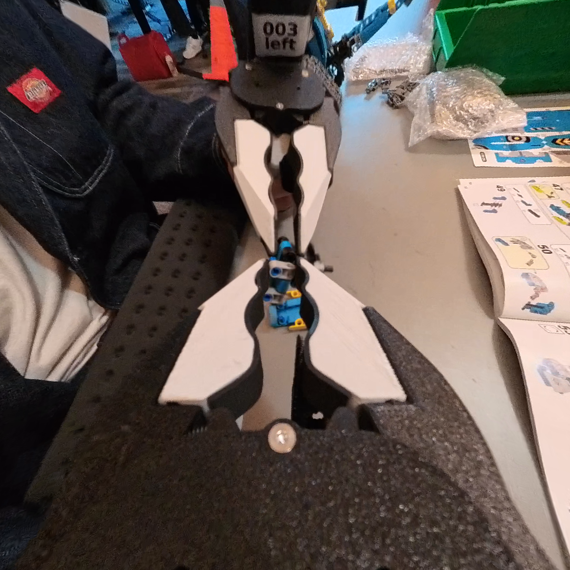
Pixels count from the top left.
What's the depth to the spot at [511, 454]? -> about 6.6 inches
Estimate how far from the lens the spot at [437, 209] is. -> about 11.1 inches
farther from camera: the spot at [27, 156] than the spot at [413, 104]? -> no
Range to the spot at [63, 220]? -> about 9.6 inches
